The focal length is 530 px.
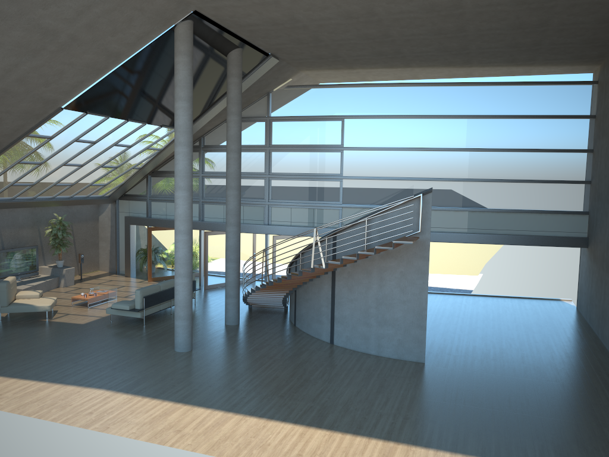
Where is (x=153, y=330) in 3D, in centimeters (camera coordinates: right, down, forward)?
(-369, 250, 1291)

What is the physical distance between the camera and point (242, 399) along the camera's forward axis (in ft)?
29.4

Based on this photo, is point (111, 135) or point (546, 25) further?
point (111, 135)

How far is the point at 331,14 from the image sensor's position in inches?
425

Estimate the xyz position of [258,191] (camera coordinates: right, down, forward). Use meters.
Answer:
(-1.52, -1.22, 17.36)

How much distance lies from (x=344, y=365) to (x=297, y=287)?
2.71 meters

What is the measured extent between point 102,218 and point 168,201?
11.9ft

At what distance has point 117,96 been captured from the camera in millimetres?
12492

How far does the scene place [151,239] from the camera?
1888 cm

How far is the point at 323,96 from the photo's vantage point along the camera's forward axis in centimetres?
1645

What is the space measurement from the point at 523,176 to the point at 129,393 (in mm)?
12250

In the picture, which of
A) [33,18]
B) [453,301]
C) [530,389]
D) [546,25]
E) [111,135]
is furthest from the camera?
[453,301]

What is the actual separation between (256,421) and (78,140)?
927 cm

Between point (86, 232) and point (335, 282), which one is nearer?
point (335, 282)

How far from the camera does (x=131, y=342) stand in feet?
39.2

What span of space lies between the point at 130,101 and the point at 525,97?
10999 mm

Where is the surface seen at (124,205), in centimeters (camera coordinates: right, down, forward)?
(-686, -87, 2006)

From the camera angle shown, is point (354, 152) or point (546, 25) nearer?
point (546, 25)

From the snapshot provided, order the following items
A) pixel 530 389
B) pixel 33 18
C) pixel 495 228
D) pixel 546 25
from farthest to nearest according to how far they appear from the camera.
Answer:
pixel 495 228 > pixel 546 25 > pixel 530 389 > pixel 33 18

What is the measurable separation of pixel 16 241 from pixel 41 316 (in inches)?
177

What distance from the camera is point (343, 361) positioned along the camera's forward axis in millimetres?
10972

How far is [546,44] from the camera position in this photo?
12.8 m

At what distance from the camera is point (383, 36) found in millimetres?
12274
